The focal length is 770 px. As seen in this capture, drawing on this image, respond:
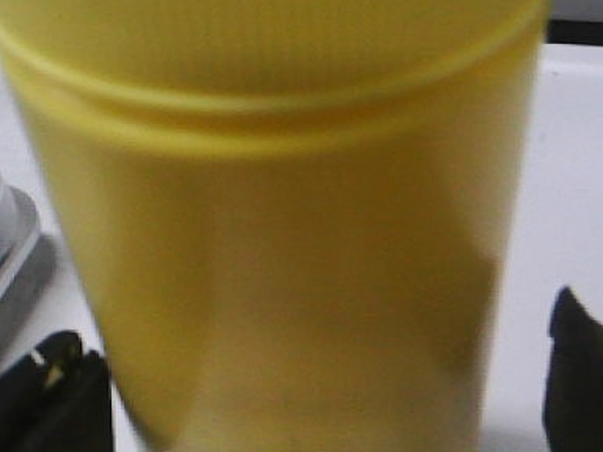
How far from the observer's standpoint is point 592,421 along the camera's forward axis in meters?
0.100

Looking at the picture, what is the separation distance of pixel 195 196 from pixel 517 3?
0.040 m

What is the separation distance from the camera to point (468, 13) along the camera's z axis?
7.6cm

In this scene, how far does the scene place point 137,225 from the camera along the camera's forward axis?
0.081 m

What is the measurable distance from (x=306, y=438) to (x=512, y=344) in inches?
5.29

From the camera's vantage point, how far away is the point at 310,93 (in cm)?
7.1

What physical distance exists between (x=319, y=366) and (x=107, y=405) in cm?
4.0

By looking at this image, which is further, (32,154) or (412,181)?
(32,154)

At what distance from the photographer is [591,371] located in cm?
9.9

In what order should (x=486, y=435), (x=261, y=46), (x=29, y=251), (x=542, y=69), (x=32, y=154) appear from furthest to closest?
(x=542, y=69) → (x=32, y=154) → (x=29, y=251) → (x=486, y=435) → (x=261, y=46)

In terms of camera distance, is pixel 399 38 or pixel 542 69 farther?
pixel 542 69

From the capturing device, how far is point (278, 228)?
3.11 inches

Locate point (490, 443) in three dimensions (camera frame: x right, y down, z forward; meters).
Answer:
(0.048, 0.055, 0.203)

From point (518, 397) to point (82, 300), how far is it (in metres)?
0.131

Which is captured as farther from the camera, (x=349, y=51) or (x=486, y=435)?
(x=486, y=435)

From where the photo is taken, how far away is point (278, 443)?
0.105m

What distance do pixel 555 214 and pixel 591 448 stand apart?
0.170 m

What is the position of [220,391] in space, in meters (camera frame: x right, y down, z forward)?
(-0.010, 0.020, 0.098)

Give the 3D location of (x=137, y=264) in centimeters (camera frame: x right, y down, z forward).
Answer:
(-1.8, 0.4, 8.6)

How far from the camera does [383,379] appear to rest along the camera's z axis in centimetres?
10.1

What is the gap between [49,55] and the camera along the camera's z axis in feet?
0.240

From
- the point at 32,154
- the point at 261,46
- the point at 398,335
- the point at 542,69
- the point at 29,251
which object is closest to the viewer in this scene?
the point at 261,46
